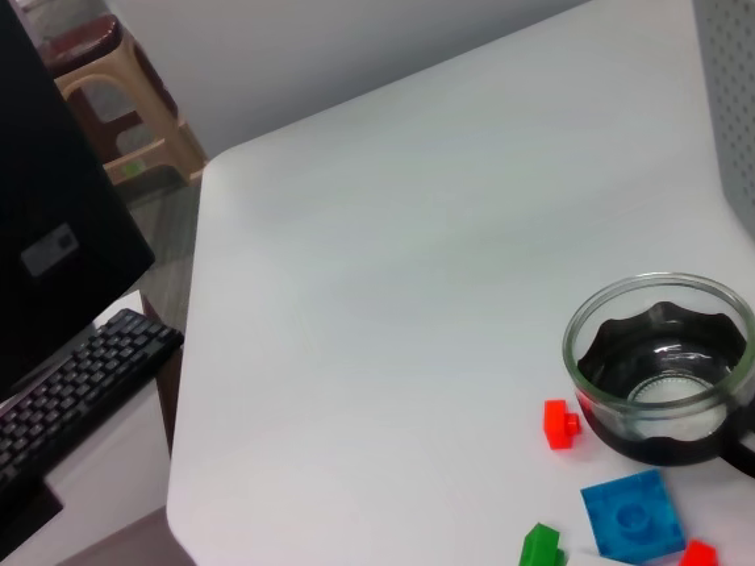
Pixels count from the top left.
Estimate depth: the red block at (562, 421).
Around 34.5 cm.
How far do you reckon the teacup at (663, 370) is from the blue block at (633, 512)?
Around 7.5 cm.
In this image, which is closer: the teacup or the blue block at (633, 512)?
The blue block.
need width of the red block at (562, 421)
Around 1.6 cm.
